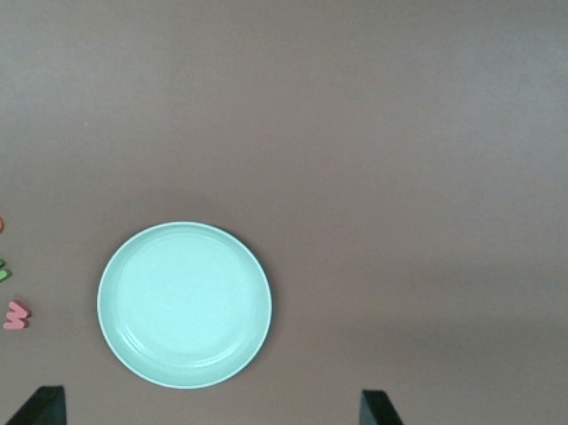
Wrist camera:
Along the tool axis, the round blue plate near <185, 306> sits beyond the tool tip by 420 mm.
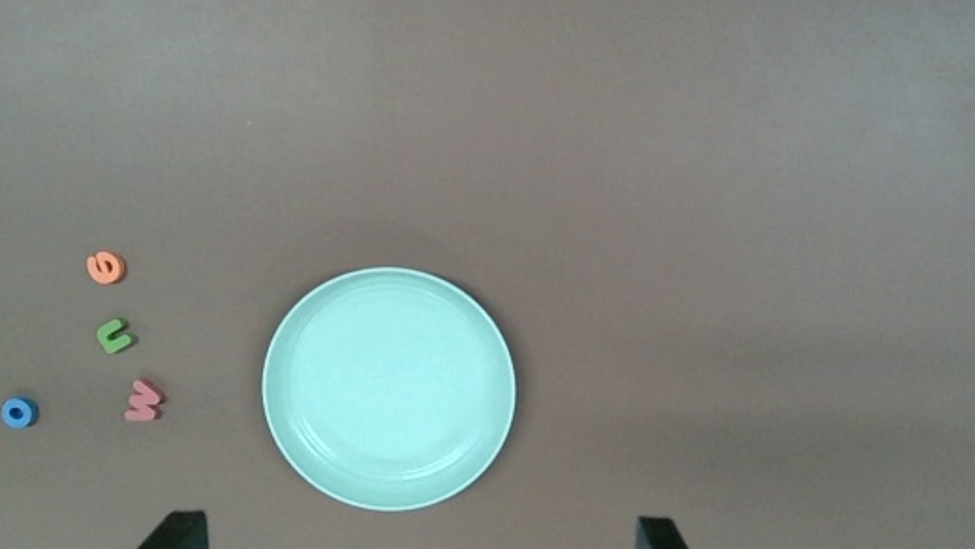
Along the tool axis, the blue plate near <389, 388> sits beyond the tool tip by 419 mm.
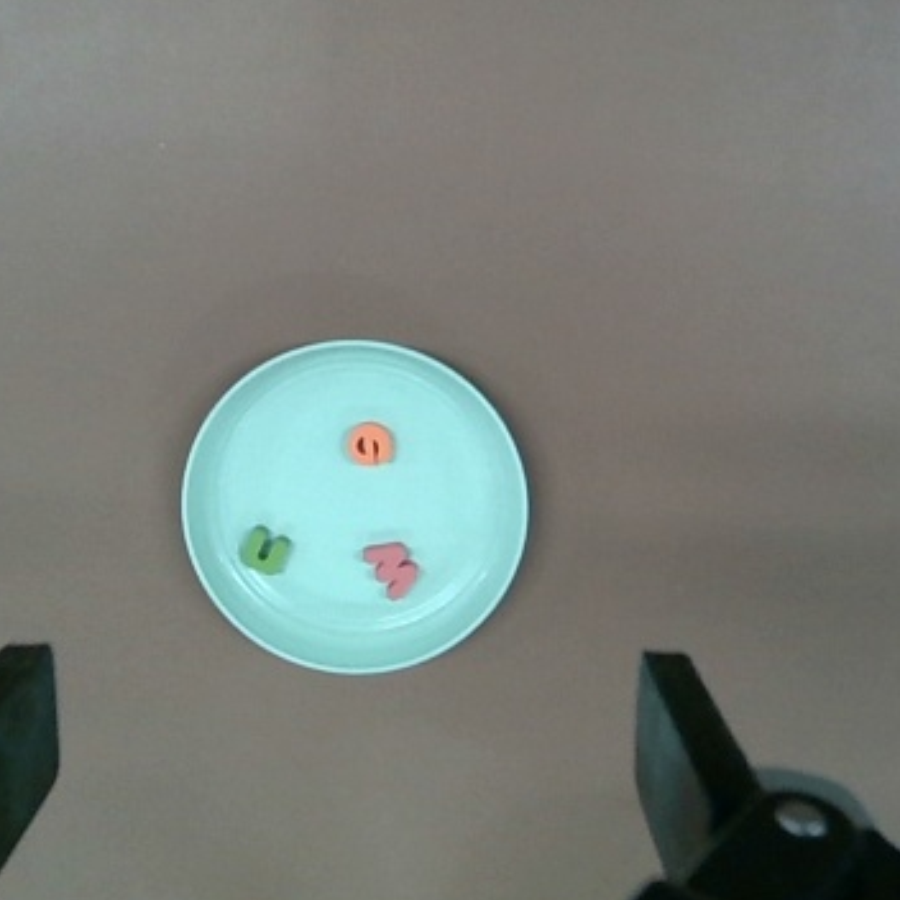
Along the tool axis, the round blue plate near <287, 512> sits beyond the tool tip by 415 mm.
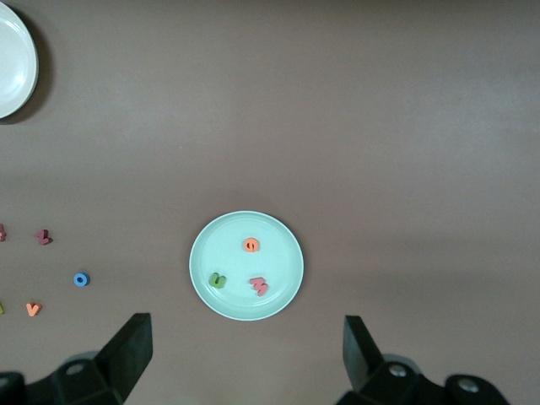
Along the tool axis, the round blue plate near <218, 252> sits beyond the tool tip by 414 mm.
